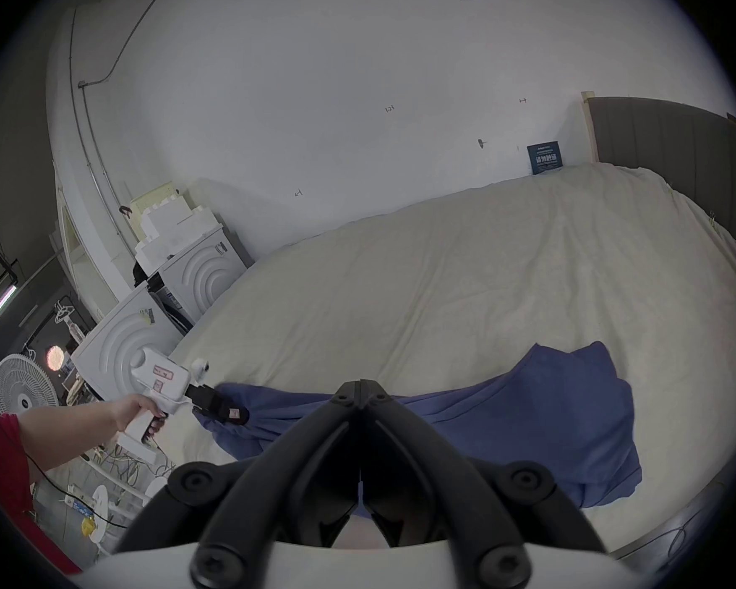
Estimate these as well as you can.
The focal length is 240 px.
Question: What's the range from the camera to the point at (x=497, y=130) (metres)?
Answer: Close to 0.802 metres.

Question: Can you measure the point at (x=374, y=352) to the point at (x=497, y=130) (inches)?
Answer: ~42.8 inches

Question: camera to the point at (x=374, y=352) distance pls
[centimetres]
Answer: 41.1 centimetres.

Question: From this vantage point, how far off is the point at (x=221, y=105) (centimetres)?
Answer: About 93.1 centimetres from the camera.

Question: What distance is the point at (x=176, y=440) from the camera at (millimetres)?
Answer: 411 millimetres from the camera.

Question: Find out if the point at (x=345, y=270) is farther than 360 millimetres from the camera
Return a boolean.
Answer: True

